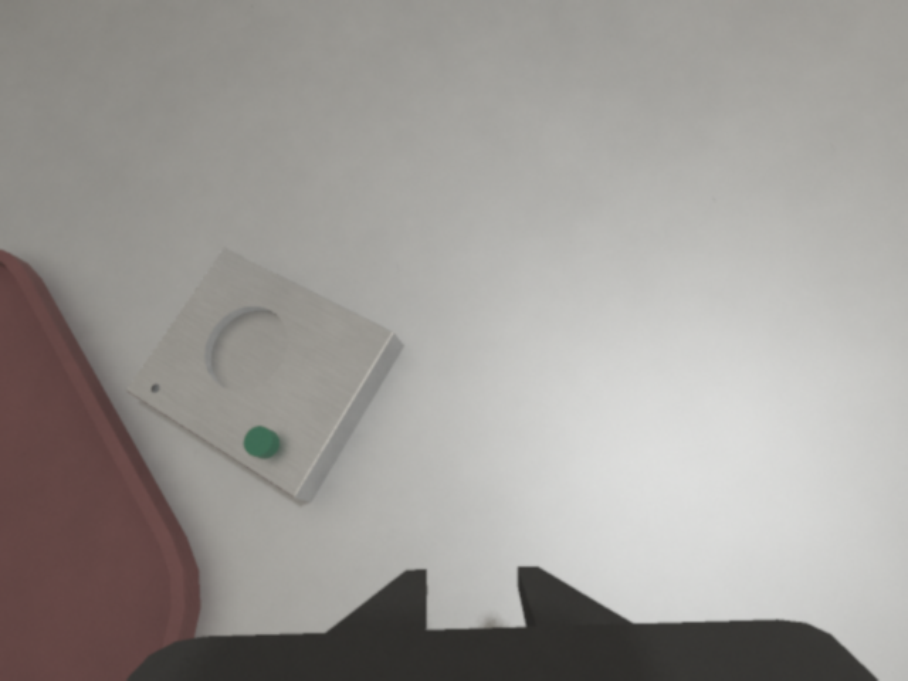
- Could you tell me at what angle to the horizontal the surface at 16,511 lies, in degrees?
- 0 deg
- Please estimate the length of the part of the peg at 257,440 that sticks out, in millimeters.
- 7 millimeters
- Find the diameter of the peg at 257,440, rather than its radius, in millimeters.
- 13 millimeters
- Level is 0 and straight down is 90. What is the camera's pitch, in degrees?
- 68 deg
